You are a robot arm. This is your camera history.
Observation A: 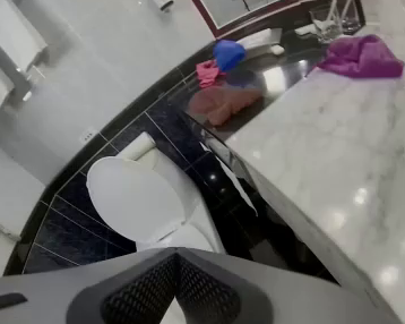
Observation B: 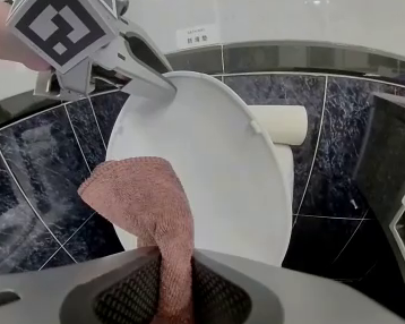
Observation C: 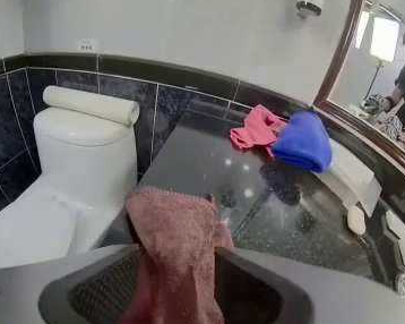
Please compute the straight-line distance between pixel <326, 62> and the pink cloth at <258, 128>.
Roughly 0.295 meters

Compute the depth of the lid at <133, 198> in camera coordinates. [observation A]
Roughly 0.696 meters

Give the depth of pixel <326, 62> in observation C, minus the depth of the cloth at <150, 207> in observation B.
0.290 meters

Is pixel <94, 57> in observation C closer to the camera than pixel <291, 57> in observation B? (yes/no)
No

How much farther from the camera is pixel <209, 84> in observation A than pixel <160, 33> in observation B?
0.232 meters

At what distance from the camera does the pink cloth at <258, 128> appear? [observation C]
Roughly 0.378 meters

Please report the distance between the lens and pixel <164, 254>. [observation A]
Roughly 0.093 meters

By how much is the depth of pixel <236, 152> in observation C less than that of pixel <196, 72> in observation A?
0.413 meters

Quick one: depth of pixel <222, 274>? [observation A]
Roughly 0.074 meters

